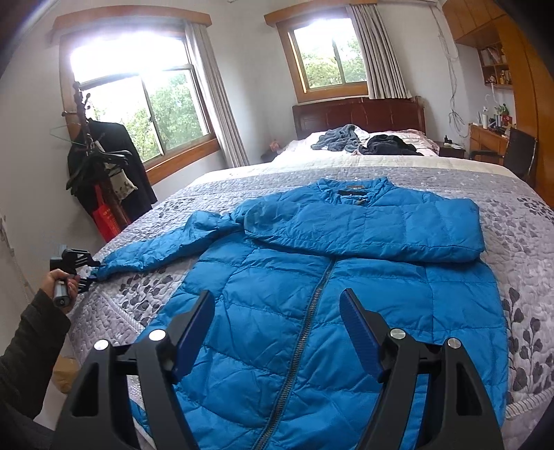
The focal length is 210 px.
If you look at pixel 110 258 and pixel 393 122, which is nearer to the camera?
pixel 110 258

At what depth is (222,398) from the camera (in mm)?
151

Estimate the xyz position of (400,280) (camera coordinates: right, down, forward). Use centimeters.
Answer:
(13.7, 4.9, 20.9)

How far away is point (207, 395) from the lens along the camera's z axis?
15.4cm

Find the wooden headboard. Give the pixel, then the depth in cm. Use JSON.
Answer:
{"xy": [360, 114], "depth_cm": 229.0}

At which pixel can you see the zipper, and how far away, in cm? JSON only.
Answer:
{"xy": [305, 332], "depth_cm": 18.9}

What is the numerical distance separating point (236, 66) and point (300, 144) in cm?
139.3

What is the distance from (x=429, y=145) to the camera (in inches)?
66.70

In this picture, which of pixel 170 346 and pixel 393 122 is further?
pixel 393 122

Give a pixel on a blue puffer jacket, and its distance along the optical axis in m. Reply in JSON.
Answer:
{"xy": [381, 277], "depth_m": 0.221}

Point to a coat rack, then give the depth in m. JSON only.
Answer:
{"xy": [104, 163], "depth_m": 0.892}

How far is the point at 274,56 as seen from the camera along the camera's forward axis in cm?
226.2

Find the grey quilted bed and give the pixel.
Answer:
(519,235)

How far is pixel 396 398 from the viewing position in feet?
0.136

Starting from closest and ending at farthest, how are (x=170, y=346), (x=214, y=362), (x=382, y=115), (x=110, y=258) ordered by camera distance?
(x=170, y=346), (x=214, y=362), (x=110, y=258), (x=382, y=115)

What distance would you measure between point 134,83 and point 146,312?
6.872 ft

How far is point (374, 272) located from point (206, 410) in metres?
0.234

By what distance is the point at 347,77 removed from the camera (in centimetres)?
220.4

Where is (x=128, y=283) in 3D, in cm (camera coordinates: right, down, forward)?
(-32.6, 10.2, 37.3)

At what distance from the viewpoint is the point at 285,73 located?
7.861ft

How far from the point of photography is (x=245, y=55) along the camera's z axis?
2154 millimetres

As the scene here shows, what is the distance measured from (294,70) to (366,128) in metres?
1.332
